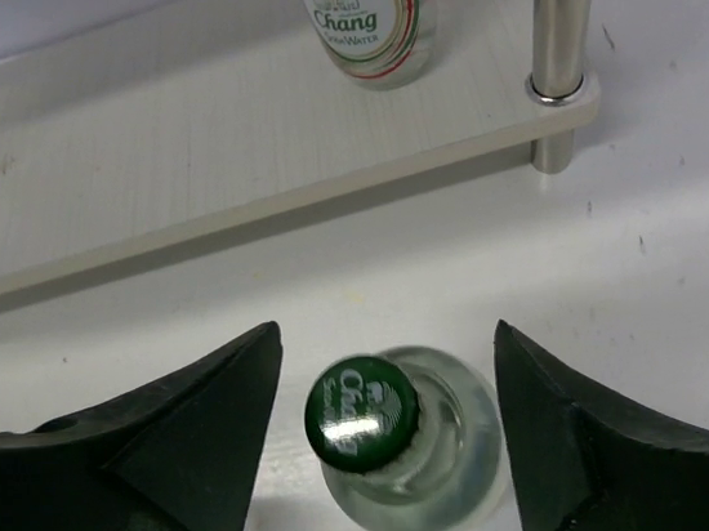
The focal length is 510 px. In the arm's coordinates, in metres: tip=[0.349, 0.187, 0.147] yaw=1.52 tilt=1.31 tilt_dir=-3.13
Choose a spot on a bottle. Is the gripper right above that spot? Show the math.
Bottle: pixel (371, 14)
Where the gripper would land: (397, 351)
Offset right in the image: about -0.014 m
Offset up in the image: about 0.165 m
Image right, in the arm's axes = (cos(yaw), sin(yaw)) = (cos(1.52), sin(1.52)) = (0.051, 0.999)
Image up, in the arm's axes = (-sin(yaw), cos(yaw)) = (-0.999, 0.051)
Move = offset right * image right + offset up * image up = -0.014 * (0.051, 0.999) + 0.165 * (-0.999, 0.051) = (-0.166, -0.006) m
Target = tip + move = (0.349, 0.187) + (-0.166, -0.006) = (0.183, 0.181) m
Length of the move = sqrt((-0.166)^2 + (-0.006)^2) = 0.166 m
Lined up (within 0.02 m)? 0.166 >= 0.02, so no
